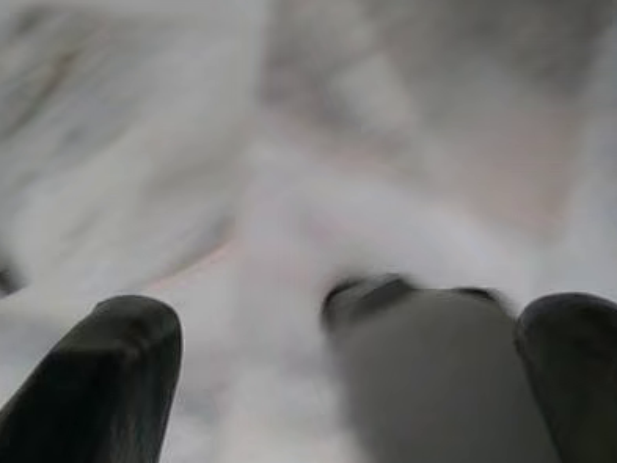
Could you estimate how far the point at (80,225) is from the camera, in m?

It's about 0.644 m away.

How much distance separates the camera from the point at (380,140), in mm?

Around 618 mm.

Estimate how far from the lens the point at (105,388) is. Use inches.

Looks like 2.6 in.

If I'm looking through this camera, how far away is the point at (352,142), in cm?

The point at (352,142) sits about 62.0 cm away.

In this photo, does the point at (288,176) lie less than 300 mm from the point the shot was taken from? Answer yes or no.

no

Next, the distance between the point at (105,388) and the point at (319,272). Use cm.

Somewhere around 55.4 cm.

